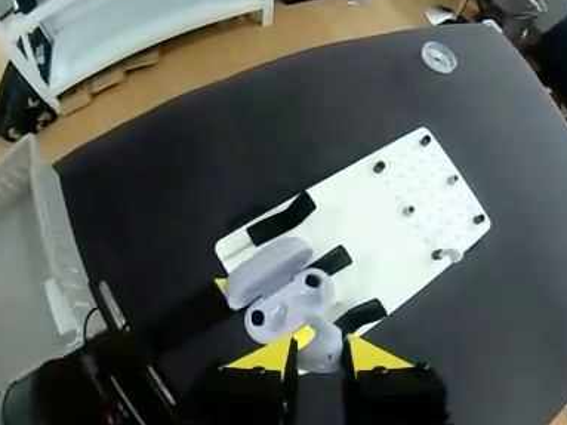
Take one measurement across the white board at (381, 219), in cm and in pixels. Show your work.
Actual size ≈ 16.1 cm
Edges: (351, 165), (421, 290)
Apparent size = √((421 - 351)² + (290 - 165)²) = 143 px
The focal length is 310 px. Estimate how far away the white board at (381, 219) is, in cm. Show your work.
Distance from the camera = focal length × actual size / apparent size = 310 × 16.1 / 143 = 34.9 cm
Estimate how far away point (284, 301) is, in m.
0.152
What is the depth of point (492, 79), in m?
0.458
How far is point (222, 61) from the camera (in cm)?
121.8
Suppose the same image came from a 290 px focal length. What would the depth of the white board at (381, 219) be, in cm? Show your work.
Distance from the camera = focal length × actual size / apparent size = 290 × 16.1 / 143 = 32.7 cm
